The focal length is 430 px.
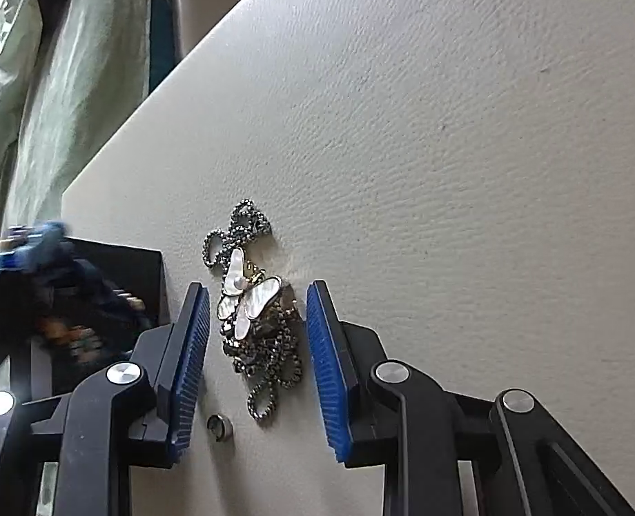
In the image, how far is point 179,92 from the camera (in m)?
0.225

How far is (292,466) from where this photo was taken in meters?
0.151

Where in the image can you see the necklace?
[254,312]

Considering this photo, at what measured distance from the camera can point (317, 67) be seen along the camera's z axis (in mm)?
158

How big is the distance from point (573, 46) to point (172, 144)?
0.206 meters

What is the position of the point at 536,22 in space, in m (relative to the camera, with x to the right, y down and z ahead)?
(0.069, -0.066, 0.101)

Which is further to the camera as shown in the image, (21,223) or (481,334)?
(21,223)

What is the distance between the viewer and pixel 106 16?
458mm

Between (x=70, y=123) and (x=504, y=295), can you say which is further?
(x=70, y=123)

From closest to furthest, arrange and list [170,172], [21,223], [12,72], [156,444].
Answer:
[156,444]
[170,172]
[21,223]
[12,72]

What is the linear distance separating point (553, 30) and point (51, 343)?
0.191 metres

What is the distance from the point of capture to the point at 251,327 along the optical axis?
0.158 m

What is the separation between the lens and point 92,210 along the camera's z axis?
0.961ft

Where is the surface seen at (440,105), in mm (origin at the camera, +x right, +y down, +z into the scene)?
(40, -46, 124)

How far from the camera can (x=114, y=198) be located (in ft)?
0.880

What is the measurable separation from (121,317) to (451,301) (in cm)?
11.8

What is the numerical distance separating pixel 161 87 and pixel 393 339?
0.696 feet

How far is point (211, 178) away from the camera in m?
0.198
